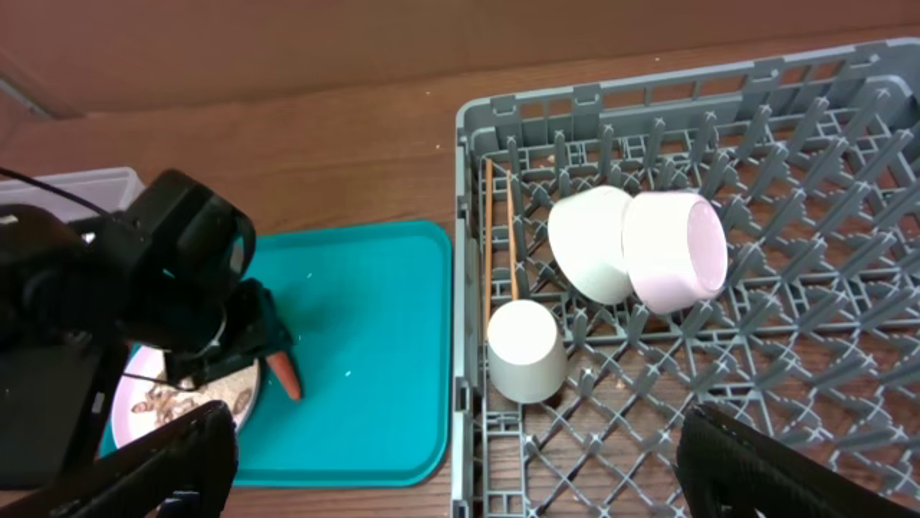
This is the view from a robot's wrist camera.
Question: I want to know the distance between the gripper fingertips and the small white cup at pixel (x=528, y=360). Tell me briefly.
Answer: About 28.4 cm straight-line.

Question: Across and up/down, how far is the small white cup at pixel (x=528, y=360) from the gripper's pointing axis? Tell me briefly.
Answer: Move 5.6 cm right and 15.7 cm down.

